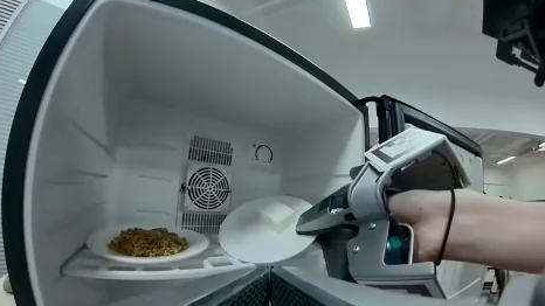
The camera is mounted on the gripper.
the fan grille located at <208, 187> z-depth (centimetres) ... 32.7
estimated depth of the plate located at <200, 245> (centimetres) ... 20.7
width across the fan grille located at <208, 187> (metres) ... 0.082
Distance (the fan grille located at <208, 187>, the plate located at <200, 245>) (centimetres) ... 14.1
